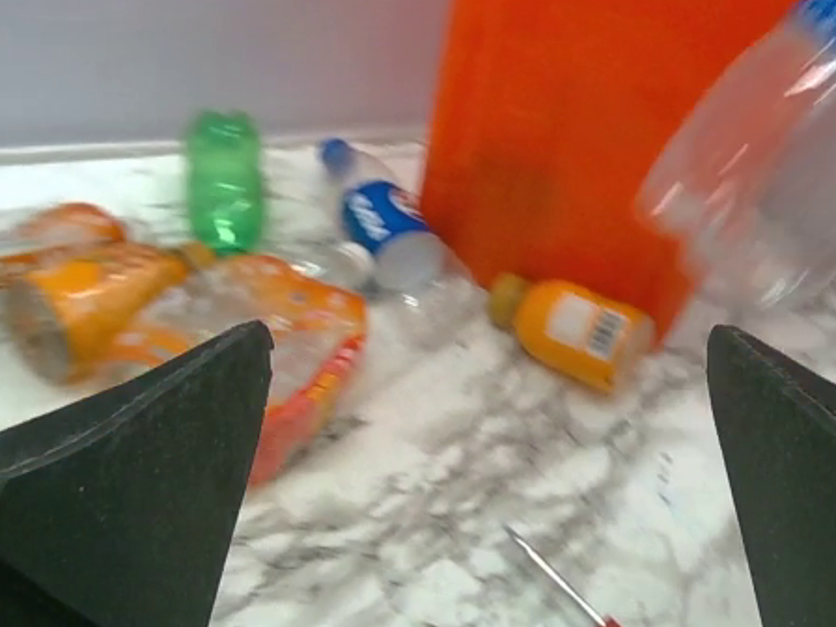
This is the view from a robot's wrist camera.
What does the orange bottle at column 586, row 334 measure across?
approx. 6.2 cm

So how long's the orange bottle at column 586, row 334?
approx. 12.3 cm

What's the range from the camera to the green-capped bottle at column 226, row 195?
approx. 53.3 cm

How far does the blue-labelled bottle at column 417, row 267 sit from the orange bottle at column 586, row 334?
approx. 14.0 cm

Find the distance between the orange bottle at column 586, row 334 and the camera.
approx. 51.1 cm

